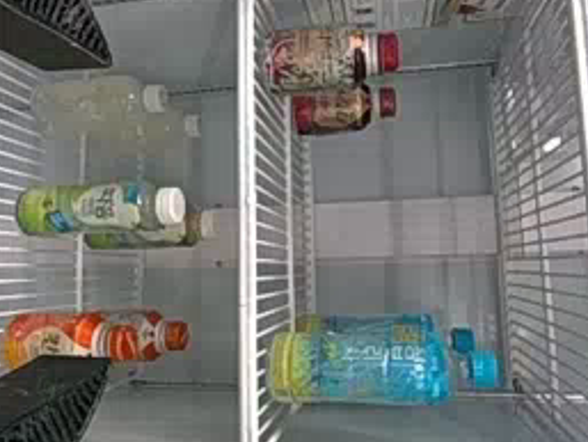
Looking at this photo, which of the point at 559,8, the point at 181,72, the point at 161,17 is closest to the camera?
the point at 559,8

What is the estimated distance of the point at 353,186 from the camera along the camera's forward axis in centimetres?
77.1

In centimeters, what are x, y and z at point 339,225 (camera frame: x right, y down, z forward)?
(6.9, 0.7, 75.6)

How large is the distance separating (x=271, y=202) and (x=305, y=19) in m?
0.222

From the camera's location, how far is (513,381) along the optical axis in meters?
0.675

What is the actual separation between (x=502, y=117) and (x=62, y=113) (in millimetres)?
575

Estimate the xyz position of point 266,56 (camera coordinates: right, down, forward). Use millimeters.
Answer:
(-27, -159, 476)

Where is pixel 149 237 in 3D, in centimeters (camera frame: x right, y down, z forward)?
(-18.5, 2.0, 63.8)

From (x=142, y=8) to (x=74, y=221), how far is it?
243mm

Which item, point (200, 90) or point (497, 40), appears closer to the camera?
point (497, 40)

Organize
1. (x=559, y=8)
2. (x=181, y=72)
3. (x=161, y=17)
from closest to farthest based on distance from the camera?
1. (x=559, y=8)
2. (x=161, y=17)
3. (x=181, y=72)

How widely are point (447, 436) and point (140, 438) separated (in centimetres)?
32.6

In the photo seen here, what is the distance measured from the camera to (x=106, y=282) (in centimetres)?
75.0

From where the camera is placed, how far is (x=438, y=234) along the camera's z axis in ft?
2.382

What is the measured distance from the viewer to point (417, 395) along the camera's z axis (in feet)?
1.424

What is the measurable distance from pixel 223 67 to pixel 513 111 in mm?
396

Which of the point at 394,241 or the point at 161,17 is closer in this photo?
the point at 161,17

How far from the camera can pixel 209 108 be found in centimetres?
80.3

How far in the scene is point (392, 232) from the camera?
740 millimetres

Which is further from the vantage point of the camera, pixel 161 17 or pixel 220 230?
pixel 220 230

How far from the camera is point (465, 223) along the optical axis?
71.8 cm

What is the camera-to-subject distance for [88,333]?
501 mm

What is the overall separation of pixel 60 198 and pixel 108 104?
0.394 ft
